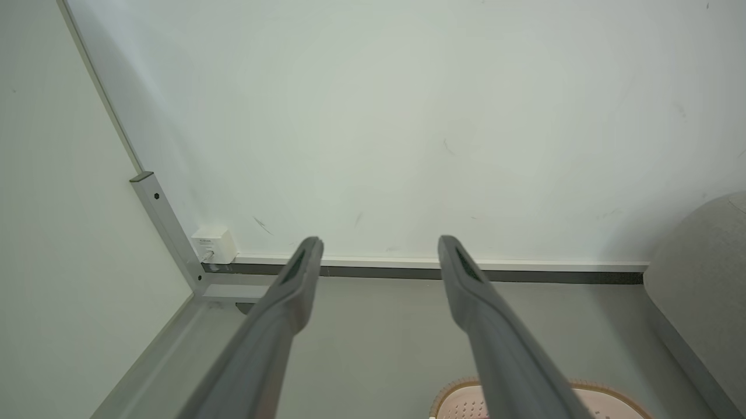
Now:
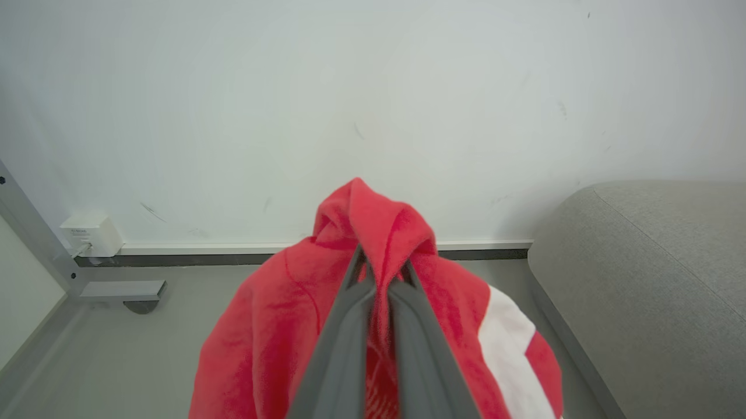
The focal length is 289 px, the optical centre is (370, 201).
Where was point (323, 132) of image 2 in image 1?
[412, 149]
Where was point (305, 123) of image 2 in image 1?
[394, 141]
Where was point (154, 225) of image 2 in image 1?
[262, 237]
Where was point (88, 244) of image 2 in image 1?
[211, 252]
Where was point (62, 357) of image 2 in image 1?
[186, 348]
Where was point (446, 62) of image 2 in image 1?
[538, 71]
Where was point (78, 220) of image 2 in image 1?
[205, 231]
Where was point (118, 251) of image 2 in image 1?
[233, 259]
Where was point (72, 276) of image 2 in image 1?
[199, 278]
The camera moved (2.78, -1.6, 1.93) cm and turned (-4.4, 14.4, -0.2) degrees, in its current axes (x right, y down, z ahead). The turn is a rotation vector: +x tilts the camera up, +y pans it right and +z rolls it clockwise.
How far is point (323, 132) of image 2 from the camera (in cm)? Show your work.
In image 1: (412, 149)
Lens distortion: small
With the camera's turn undone = (412, 149) rotated by (4.4, -14.4, 0.2) degrees = (339, 126)
Parallax in x = 339 - 323 = 16 px
Pixels from centre = 339 - 370 = -31 px
Depth = (focal length × move right - pixels from centre × move ahead) / parallax = (289 × 2.78 - (-31) × 1.93) / 16 = (803.42 - (-59.83)) / 16 = 863.25 / 16 = 54.0 cm
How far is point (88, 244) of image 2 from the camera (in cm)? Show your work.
In image 1: (211, 252)
Lens distortion: too large to triangulate
Depth by eye ≈ 59.9 cm
